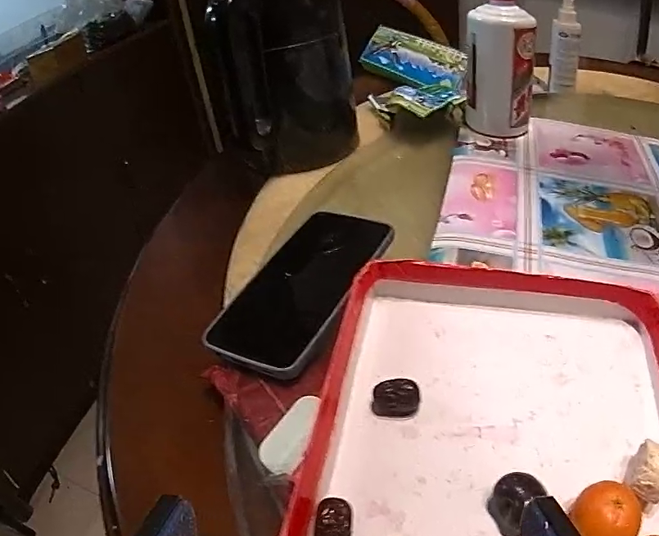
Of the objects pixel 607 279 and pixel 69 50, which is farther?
pixel 69 50

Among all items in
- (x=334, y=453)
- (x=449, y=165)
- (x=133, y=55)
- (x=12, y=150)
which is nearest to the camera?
(x=334, y=453)

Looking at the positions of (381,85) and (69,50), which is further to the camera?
(69,50)

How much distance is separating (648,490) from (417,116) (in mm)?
507

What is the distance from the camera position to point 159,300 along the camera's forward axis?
0.453m

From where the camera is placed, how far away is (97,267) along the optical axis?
4.227 ft

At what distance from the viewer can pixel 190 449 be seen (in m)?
0.314

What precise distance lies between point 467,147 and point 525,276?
25.4cm

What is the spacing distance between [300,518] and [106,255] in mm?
1266

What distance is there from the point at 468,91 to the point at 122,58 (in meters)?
1.054

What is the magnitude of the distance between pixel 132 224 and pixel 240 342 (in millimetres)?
1191

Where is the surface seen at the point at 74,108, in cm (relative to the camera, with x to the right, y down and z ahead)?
(-63.2, -42.5, 111.4)

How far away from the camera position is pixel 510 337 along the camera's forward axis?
307mm

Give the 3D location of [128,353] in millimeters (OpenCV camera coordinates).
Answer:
(-172, 67, 403)

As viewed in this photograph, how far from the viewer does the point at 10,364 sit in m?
1.029

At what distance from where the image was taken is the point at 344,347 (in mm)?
290

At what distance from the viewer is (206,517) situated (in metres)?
0.271

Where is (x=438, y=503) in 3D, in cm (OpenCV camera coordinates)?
(5.4, 11.6, 22.8)

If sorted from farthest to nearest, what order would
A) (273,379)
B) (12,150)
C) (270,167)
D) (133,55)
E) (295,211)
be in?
(133,55), (12,150), (270,167), (295,211), (273,379)

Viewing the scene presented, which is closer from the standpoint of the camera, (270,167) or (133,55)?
(270,167)

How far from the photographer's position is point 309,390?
307 millimetres

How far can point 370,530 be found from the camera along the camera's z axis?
223 millimetres

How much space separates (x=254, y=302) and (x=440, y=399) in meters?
0.151
